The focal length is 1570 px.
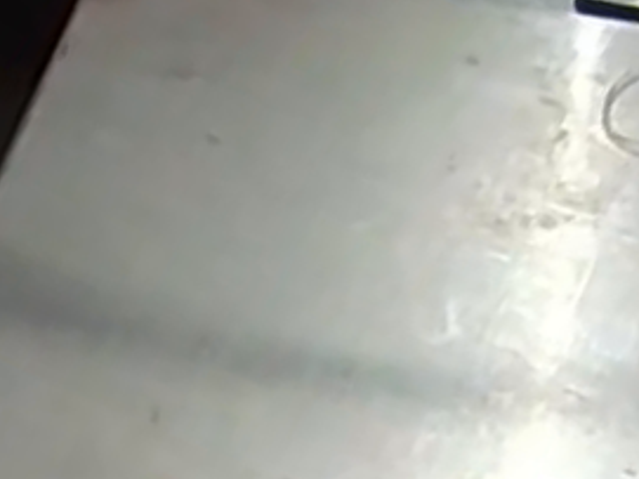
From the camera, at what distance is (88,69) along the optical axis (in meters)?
0.408

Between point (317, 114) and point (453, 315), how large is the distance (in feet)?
0.230

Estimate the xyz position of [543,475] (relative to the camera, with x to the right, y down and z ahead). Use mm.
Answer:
(47, 49, 326)

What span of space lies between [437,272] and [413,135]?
4.2 cm

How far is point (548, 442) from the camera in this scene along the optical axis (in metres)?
0.332

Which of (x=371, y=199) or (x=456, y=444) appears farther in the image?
(x=371, y=199)

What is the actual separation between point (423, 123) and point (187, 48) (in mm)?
67

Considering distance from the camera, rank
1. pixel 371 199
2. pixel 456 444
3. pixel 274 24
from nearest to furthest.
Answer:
pixel 456 444 < pixel 371 199 < pixel 274 24

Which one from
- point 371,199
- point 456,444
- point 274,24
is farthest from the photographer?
point 274,24

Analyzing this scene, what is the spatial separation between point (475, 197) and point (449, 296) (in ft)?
0.098

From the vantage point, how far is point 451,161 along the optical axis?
15.04 inches

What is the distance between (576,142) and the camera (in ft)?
1.272

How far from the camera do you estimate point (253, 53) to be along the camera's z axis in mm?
407

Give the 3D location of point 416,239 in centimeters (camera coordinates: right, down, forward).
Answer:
(2.3, 0.0, 37.0)

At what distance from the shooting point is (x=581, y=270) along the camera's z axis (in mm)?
364

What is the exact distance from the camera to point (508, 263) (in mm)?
366

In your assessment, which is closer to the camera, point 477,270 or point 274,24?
point 477,270

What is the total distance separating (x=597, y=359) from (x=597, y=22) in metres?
0.113

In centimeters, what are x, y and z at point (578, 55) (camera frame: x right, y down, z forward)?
(6.8, -4.8, 40.7)

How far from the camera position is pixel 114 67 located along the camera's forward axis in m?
0.408

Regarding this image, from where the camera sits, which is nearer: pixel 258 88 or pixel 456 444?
pixel 456 444

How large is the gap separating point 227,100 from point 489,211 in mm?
74

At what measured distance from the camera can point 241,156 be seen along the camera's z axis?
0.385 m
